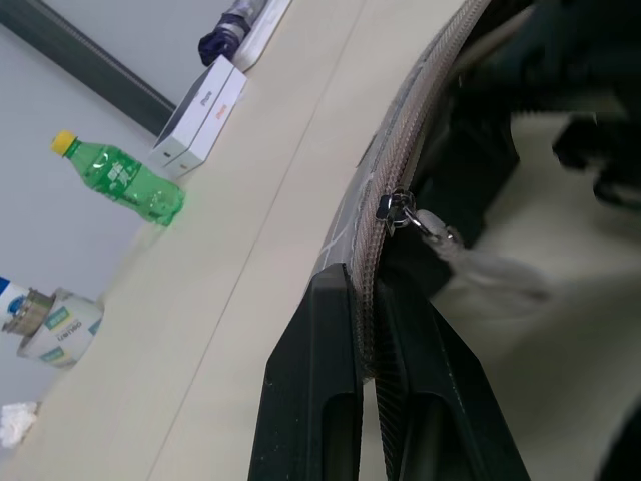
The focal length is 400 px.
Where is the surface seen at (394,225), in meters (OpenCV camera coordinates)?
(0.016, -0.004, 0.087)

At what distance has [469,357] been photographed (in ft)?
0.22

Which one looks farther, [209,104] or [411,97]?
[209,104]

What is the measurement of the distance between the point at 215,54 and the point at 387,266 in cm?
62.1

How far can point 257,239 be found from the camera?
30.8 cm

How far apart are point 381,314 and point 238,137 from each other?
45.2 centimetres

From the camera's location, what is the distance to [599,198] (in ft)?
0.41

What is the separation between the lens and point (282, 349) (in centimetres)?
6.9

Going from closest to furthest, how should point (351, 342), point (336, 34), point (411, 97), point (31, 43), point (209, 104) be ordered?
1. point (351, 342)
2. point (411, 97)
3. point (336, 34)
4. point (209, 104)
5. point (31, 43)

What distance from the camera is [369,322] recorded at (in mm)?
81

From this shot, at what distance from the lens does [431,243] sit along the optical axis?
0.09m

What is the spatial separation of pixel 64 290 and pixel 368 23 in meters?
0.48

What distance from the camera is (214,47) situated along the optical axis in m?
0.59

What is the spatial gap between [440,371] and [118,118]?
0.97 meters

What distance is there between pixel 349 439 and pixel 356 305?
0.03 metres

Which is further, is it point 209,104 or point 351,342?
point 209,104

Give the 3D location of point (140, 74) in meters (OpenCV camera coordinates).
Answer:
(-0.402, -0.376, 0.877)

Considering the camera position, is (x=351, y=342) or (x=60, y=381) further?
(x=60, y=381)

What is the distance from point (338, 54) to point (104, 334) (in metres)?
0.41

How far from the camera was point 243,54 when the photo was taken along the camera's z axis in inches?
24.05

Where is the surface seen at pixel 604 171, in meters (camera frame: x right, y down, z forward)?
(0.085, -0.021, 0.118)

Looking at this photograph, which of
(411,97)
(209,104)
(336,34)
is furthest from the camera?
(209,104)

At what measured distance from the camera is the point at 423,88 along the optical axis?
90 mm
